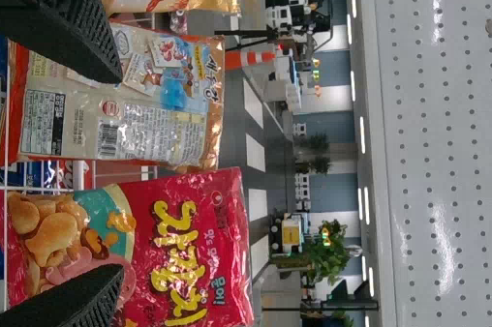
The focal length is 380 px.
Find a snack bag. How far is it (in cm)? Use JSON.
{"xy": [176, 232], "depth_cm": 38.9}
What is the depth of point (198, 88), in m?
0.436
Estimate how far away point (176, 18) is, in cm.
120.0
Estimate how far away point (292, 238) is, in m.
7.176
